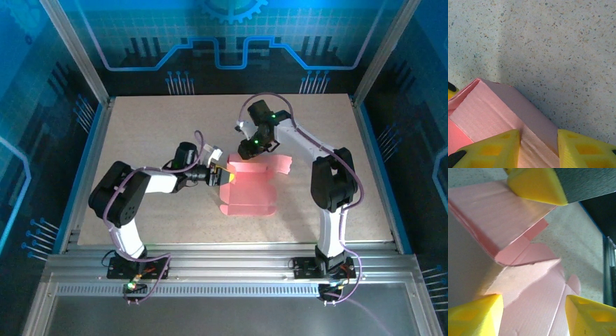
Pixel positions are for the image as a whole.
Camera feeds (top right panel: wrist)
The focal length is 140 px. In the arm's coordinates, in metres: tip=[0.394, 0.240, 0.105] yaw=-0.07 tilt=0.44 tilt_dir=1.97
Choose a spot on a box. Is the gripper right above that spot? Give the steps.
Box: pixel (486, 112)
Where the gripper would land: (539, 133)
Error right in the picture ≈ -0.041 m
Error up in the picture ≈ 0.013 m
Picture right, in the arm's axes = (cos(yaw), sin(yaw)) = (cos(-0.07), sin(-0.07)) = (0.998, -0.070)
Picture up, in the arm's axes = (-sin(yaw), cos(yaw)) = (0.070, 0.998)
Move = error right * picture right + error up * picture up = -0.041 * (0.998, -0.070) + 0.013 * (0.070, 0.998) = (-0.040, 0.016) m
New position = tip + move = (0.394, 0.240) + (-0.040, 0.016) = (0.354, 0.256) m
Length of the move = sqrt((-0.040)^2 + 0.016^2) = 0.043 m
Lined up (within 0.02 m)? 0.043 >= 0.02, so no
